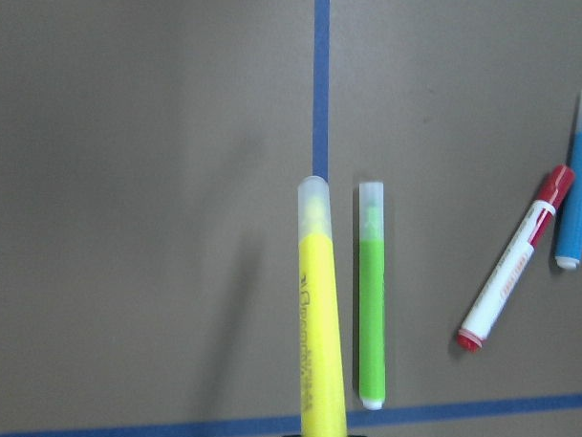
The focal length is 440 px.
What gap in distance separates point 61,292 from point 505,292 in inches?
10.34

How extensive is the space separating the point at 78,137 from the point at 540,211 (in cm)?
29.2

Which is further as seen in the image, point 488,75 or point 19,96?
point 488,75

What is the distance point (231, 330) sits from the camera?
0.251 meters

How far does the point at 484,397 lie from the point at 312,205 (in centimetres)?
18.7

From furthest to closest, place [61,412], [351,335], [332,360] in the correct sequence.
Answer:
[351,335], [61,412], [332,360]

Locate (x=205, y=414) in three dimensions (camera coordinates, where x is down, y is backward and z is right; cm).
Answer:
(10.8, -24.3, -4.7)

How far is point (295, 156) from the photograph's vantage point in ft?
0.885

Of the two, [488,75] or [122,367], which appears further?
[488,75]

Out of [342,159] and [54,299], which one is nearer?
[54,299]

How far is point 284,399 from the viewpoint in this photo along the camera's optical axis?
0.254 metres

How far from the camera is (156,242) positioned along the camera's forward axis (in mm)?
246

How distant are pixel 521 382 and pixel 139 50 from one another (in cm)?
31.7

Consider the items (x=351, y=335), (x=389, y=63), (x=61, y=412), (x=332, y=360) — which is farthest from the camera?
(x=389, y=63)

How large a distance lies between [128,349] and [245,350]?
6.3cm

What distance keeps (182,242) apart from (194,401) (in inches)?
3.44

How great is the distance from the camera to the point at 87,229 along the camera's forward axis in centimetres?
23.8

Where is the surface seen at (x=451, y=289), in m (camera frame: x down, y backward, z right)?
(0.046, -0.287, 0.104)

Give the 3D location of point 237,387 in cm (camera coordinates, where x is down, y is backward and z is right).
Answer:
(9.5, -24.8, -3.0)

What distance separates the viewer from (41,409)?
0.224 m

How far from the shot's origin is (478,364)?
0.286 meters

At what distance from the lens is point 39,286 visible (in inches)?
9.04

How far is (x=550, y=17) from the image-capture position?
1.075 feet
